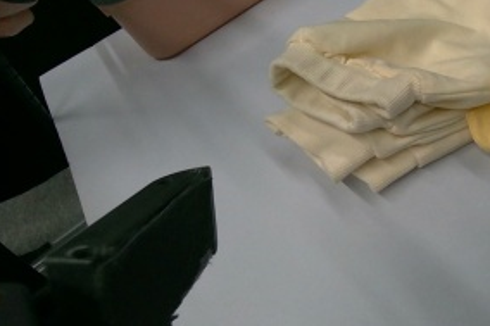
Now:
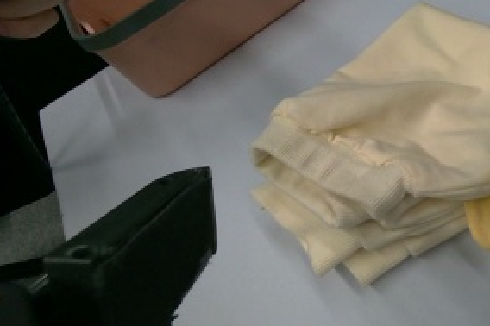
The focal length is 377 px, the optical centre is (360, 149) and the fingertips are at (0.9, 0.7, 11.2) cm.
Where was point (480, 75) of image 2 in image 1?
[474, 17]
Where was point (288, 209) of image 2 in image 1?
[304, 130]
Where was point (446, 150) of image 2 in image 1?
[447, 72]
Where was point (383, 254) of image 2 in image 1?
[392, 164]
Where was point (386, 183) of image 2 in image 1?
[398, 86]
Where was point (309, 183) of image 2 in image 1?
[325, 99]
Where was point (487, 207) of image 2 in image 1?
[486, 117]
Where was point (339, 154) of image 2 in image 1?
[352, 72]
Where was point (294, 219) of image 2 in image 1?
[309, 138]
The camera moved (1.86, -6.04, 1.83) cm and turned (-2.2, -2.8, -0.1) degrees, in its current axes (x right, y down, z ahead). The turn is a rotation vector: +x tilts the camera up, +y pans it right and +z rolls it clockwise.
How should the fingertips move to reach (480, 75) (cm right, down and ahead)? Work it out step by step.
Same point in image 1: (474, 17)
Lens distortion: small
With the camera's turn undone = (474, 17) rotated by (2.2, 2.8, 0.1) degrees = (497, -2)
Parallax in y = -2 - 75 = -77 px
Pixels from centre = -2 - 149 = -151 px
Depth = (focal length · move down - pixels from centre · move ahead) / parallax = (377 · (-6.04) - (-151) · 1.83) / (-77) = (-2277.08 - (-276.33)) / (-77) = -2000.75 / (-77) = 26.0 cm
Right of the camera ≈ 8.4 cm
Down from the camera ≈ -5.2 cm
Offset = (right, down, depth) - fingertips = (8.4, -5.2, 26.0) - (0.9, 0.7, 11.2) = (7.5, -5.9, 14.8) cm
Between the fingers? no
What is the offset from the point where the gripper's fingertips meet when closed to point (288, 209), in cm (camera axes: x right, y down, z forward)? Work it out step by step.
Same point in image 1: (304, 130)
Lens distortion: small
With the camera's turn undone = (304, 130) rotated by (2.2, 2.8, 0.1) degrees = (323, 116)
Parallax in y = 116 - 209 = -93 px
Pixels from centre = 116 - 149 = -33 px
Depth = (focal length · move down - pixels from centre · move ahead) / parallax = (377 · (-6.04) - (-33) · 1.83) / (-93) = (-2277.08 - (-60.39)) / (-93) = -2216.69 / (-93) = 23.8 cm
Right of the camera = (x - centre x) · depth / focal length = (288 - 360) · 23.8 / 377 = -4.5 cm
Down from the camera = (y - centre y) · depth / focal length = (209 - 149) · 23.8 / 377 = 3.8 cm
Offset = (right, down, depth) - fingertips = (-4.5, 3.8, 23.8) - (0.9, 0.7, 11.2) = (-5.4, 3.1, 12.6) cm
Between the fingers? no
